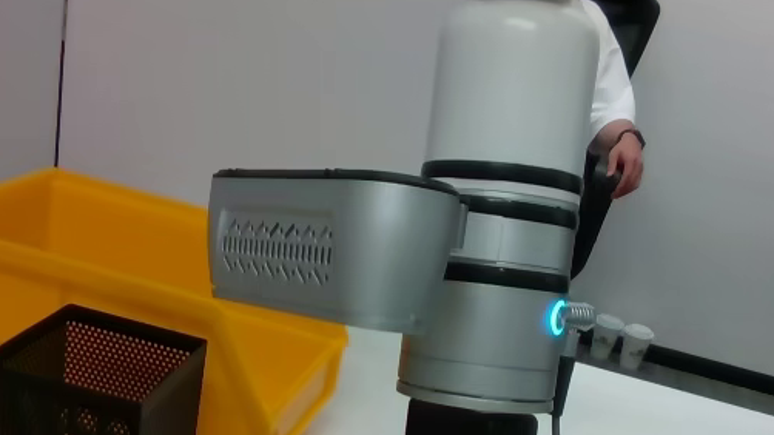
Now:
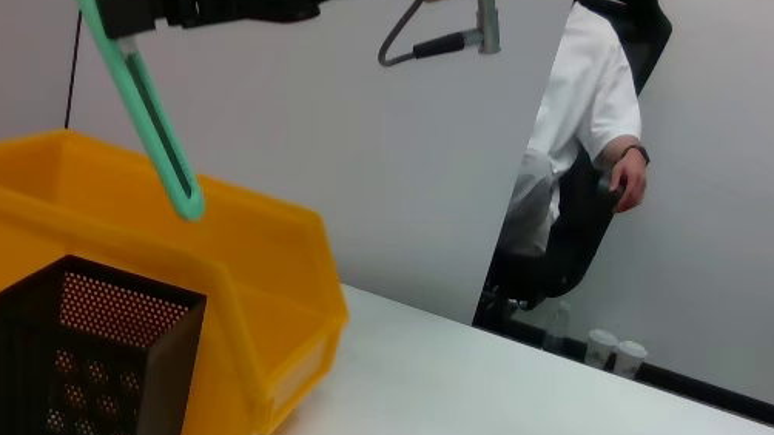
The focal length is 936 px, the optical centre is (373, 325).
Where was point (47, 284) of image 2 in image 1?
[46, 334]
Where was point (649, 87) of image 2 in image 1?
[641, 69]
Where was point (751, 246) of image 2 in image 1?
[752, 222]
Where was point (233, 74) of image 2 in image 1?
[220, 96]
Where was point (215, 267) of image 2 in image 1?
[210, 306]
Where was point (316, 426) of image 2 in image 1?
out of view
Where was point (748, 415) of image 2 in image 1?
[759, 392]
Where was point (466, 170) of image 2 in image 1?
hidden
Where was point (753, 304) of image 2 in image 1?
[757, 281]
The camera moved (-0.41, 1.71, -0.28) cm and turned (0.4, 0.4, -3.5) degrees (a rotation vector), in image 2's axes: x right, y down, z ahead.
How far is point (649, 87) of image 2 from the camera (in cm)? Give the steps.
Match in image 1: (641, 69)
Lens distortion: small
Without the rotation = (641, 69) rotated by (-0.4, -0.4, 3.5) degrees = (648, 93)
Shift in y = 93 - 87 = 6 px, too small to triangulate
Depth by eye: about 253.1 cm
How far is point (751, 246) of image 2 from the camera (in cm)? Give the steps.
Match in image 1: (752, 222)
Lens distortion: small
Without the rotation = (752, 222) rotated by (-0.4, -0.4, 3.5) degrees = (750, 252)
Shift in y = 252 - 246 = 6 px, too small to triangulate
Depth by eye: about 265.9 cm
